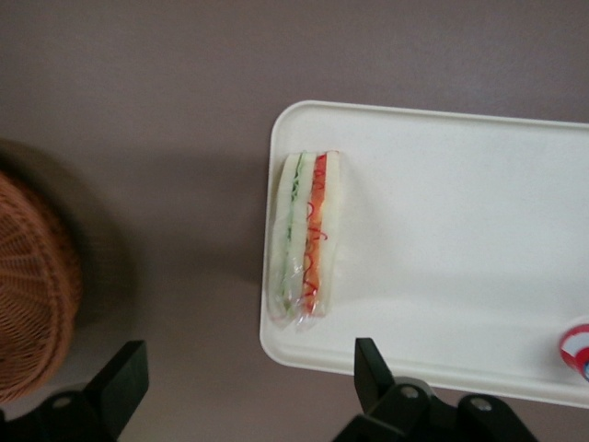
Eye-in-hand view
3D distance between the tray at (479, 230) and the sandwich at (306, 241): 15.7 cm
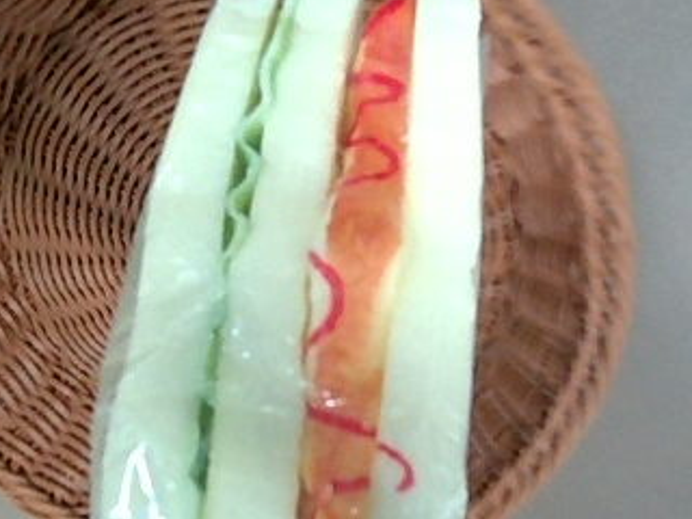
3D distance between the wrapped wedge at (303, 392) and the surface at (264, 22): 6.5 cm
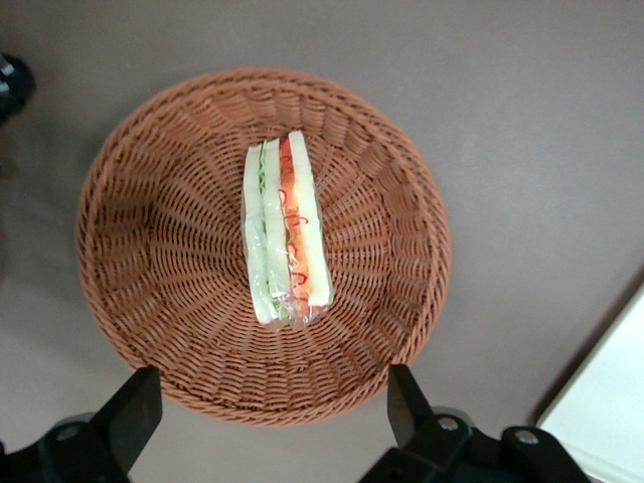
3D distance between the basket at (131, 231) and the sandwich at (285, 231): 15.8 cm
